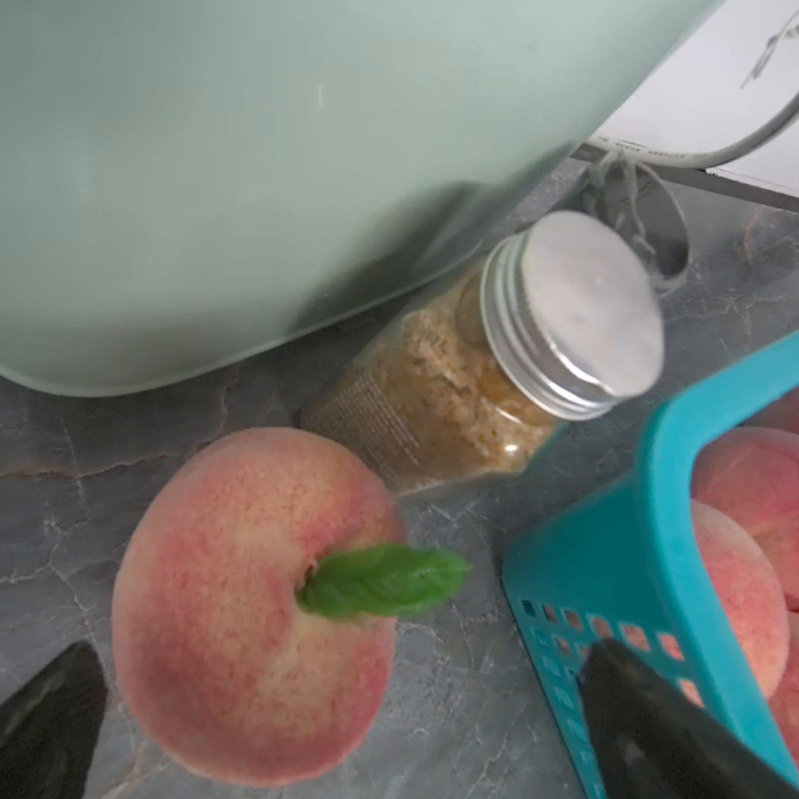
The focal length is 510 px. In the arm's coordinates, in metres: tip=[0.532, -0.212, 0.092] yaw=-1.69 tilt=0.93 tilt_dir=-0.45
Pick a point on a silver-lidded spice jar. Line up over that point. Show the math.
Silver-lidded spice jar: pixel (483, 380)
Going straight down, the gripper lands at: (311, 655)
Gap right in the picture ≈ 0.032 m
Gap up in the picture ≈ 0.054 m
Picture right, in the arm's axes = (cos(yaw), sin(yaw)) = (cos(-1.69), sin(-1.69)) = (-0.119, -0.993)
Picture up, in the arm's axes = (-sin(yaw), cos(yaw)) = (0.993, -0.119)
Move = gap right × picture right + gap up × picture up = 0.032 × (-0.119, -0.993) + 0.054 × (0.993, -0.119) = (0.050, -0.038) m
New position = tip + move = (0.532, -0.212) + (0.050, -0.038) = (0.582, -0.250) m
Distance to move = √(0.050² + (-0.038)²) = 0.063 m
Lined up to begin with (within 0.02 m)? 0.063 ≥ 0.02, so no
